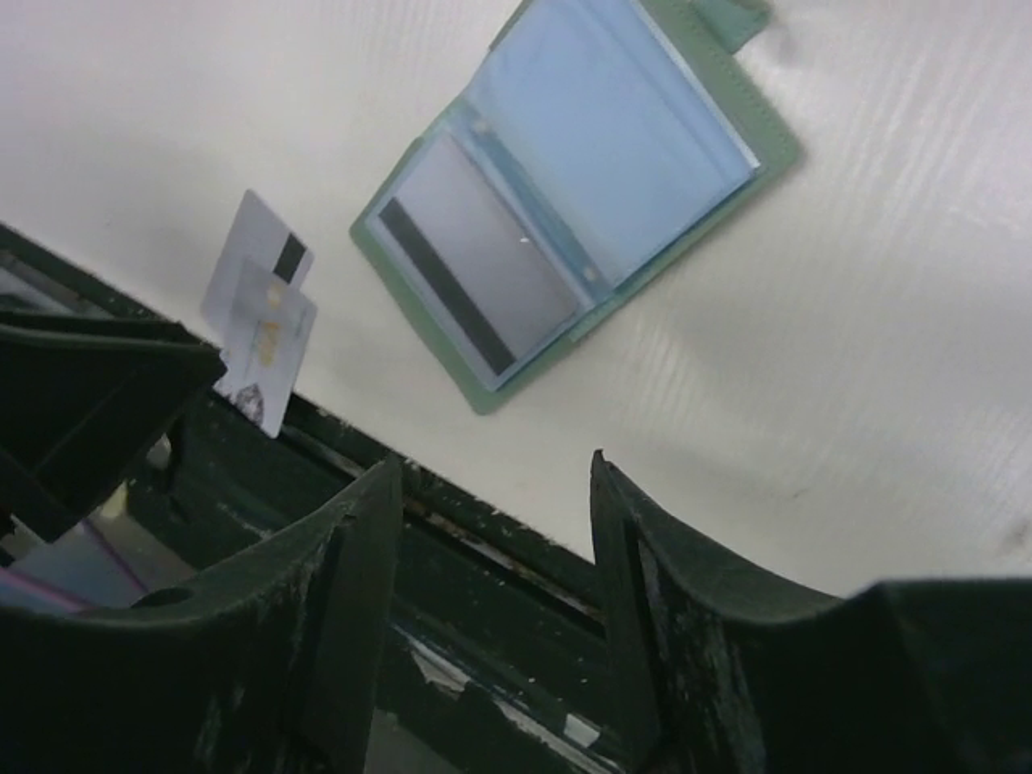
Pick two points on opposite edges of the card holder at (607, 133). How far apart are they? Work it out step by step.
Actual size ≈ 15.6 cm
Edge pixels: (397, 301), (713, 38)
Size in the image = sqrt((713 - 397)^2 + (301 - 38)^2) = 411 px
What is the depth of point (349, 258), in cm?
29.1
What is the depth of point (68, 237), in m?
0.396
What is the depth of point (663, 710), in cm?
7.8
